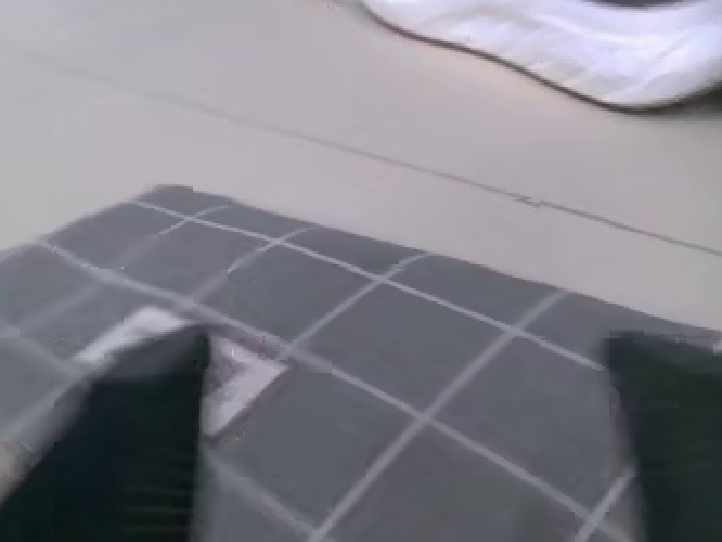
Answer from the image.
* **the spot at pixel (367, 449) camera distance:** 0.172 m
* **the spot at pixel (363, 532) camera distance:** 0.154 m
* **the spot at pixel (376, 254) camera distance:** 0.250 m
